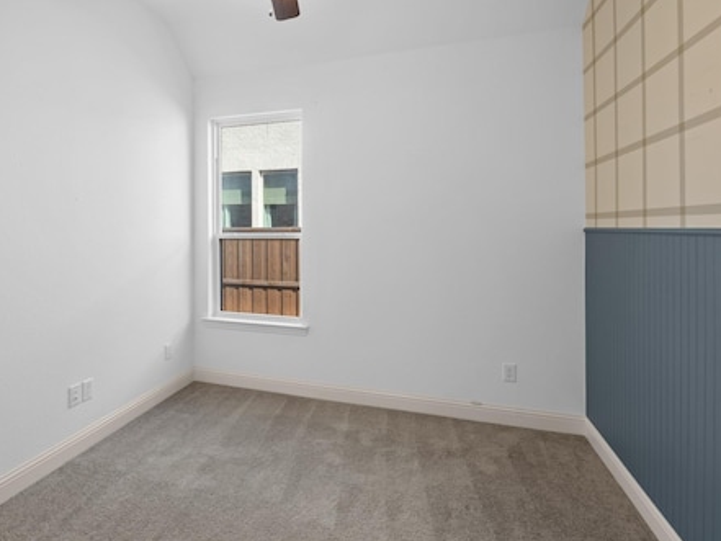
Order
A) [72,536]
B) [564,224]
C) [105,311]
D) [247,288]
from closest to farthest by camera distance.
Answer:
[72,536] → [105,311] → [564,224] → [247,288]

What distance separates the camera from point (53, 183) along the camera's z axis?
195 cm

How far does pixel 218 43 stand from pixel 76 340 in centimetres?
232

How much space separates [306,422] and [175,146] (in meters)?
2.28

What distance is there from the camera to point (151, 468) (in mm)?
2140

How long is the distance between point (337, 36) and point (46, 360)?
275cm

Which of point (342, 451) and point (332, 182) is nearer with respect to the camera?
point (342, 451)

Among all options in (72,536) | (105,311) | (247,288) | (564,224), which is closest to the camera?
(72,536)

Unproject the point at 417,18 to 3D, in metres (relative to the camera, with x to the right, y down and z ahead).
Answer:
(0.36, -1.67, 2.67)

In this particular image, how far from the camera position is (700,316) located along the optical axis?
5.47 ft

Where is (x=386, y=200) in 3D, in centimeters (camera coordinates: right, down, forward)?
(16, -52, 299)

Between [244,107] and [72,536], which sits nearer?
[72,536]

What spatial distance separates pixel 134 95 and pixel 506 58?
248 centimetres

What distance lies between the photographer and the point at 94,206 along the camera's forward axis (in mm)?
2235

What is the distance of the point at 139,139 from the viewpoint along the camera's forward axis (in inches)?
101

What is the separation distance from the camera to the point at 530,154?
279 cm

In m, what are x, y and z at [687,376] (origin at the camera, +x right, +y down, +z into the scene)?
(1.17, 0.38, 1.75)

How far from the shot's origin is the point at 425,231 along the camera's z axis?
2958 millimetres

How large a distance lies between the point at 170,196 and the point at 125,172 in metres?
0.51

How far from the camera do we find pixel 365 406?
3.12 m

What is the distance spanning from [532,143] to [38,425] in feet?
10.9

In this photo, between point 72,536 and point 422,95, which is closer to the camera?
point 72,536

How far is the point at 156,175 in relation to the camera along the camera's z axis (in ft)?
9.07
